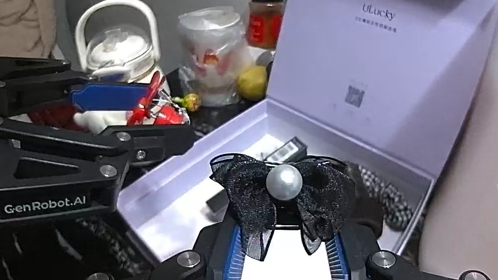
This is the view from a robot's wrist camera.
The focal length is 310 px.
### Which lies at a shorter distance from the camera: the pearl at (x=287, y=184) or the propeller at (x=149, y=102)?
pearl

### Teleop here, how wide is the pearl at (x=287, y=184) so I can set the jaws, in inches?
0.5

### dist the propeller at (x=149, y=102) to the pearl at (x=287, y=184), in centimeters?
11.4

